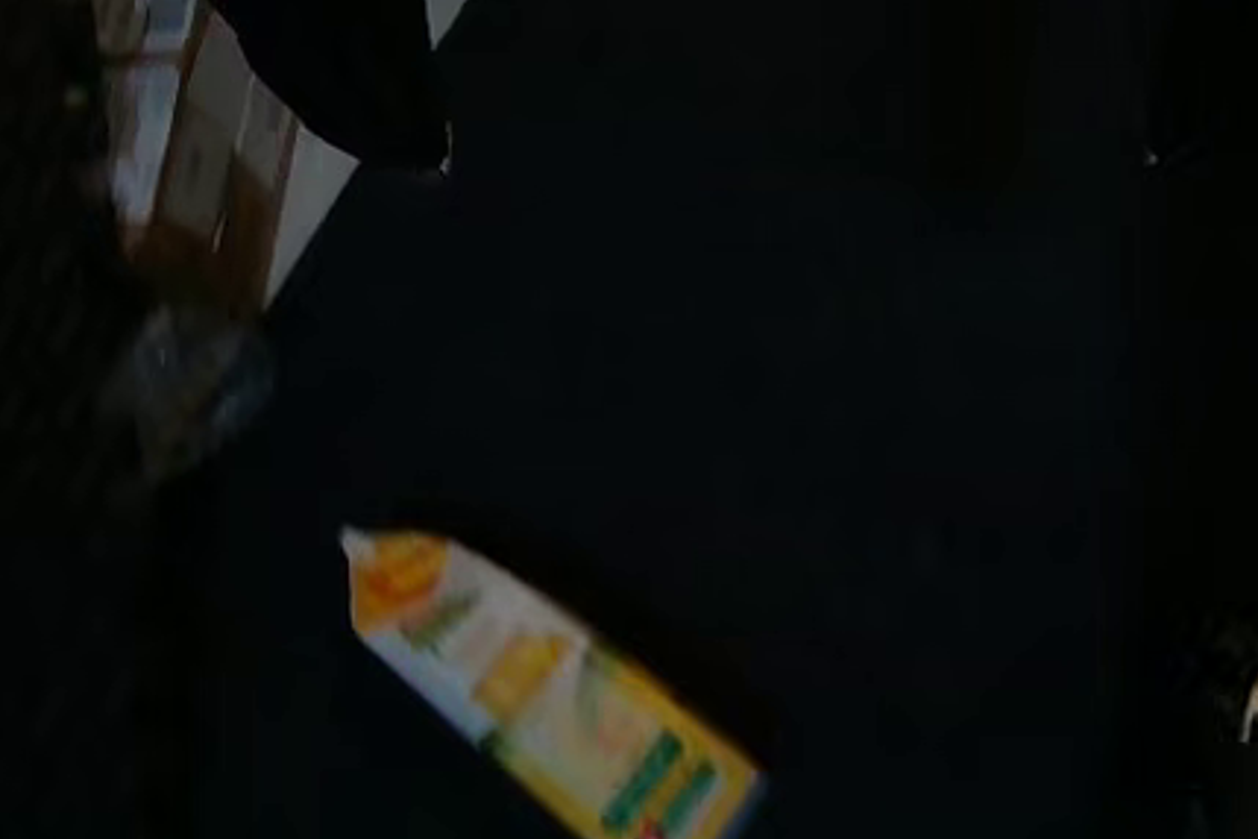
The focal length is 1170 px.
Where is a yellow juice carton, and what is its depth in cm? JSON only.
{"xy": [629, 770], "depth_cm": 50.8}
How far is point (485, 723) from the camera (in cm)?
52.3
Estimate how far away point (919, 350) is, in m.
0.66
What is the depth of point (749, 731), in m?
0.58
